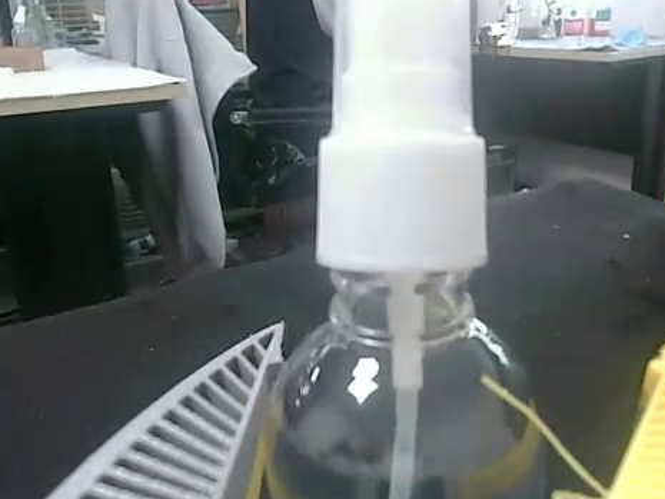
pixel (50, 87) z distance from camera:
131 cm
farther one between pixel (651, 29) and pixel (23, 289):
pixel (651, 29)
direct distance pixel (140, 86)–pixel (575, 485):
127 cm
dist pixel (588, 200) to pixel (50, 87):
117 cm
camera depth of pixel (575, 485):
20 cm
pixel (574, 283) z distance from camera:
33 cm
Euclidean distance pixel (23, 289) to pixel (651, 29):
180 cm
